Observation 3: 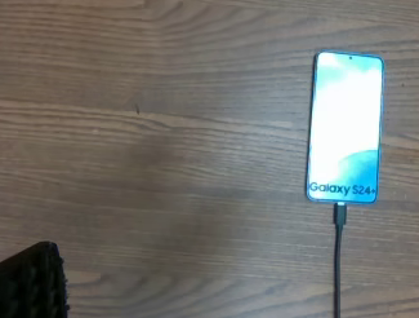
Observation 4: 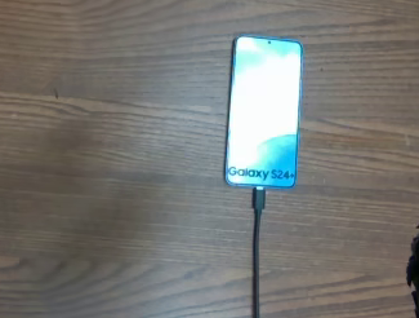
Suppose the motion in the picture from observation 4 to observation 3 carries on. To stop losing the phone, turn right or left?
right
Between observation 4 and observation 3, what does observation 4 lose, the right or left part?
left
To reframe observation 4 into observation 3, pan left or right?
left
